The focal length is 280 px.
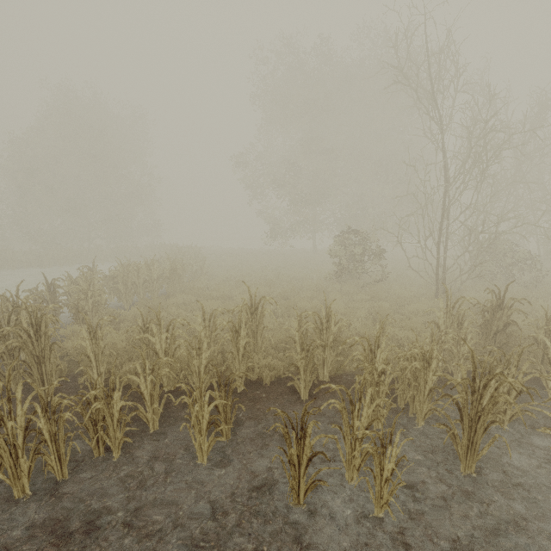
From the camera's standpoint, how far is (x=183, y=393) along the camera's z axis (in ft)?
18.4

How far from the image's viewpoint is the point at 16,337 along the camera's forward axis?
221 inches

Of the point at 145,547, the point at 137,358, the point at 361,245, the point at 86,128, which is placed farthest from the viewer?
the point at 86,128

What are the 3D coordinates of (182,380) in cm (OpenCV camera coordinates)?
(-197, 224, 586)

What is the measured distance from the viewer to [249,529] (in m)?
3.10

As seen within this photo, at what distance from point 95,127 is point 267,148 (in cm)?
1621

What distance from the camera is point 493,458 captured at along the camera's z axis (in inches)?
157

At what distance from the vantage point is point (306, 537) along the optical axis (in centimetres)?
302

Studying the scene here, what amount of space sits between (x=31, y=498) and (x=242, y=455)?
267cm

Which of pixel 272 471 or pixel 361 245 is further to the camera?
pixel 361 245

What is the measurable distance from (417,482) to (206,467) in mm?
2861

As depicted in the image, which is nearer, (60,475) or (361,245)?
(60,475)

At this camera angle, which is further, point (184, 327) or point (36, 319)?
point (184, 327)

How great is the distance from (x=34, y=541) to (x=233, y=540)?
2183 mm

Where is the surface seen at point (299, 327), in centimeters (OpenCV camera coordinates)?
(52, 114, 602)

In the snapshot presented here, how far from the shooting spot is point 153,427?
180 inches

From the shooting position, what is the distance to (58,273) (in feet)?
71.2

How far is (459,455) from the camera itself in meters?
3.82

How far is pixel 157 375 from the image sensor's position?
4.43m

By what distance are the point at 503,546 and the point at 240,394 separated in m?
4.08

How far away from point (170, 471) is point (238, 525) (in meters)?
1.26

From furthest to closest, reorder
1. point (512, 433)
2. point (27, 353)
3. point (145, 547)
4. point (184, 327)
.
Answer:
1. point (184, 327)
2. point (27, 353)
3. point (512, 433)
4. point (145, 547)

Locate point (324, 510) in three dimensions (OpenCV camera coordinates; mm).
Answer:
(582, 2818, 3297)
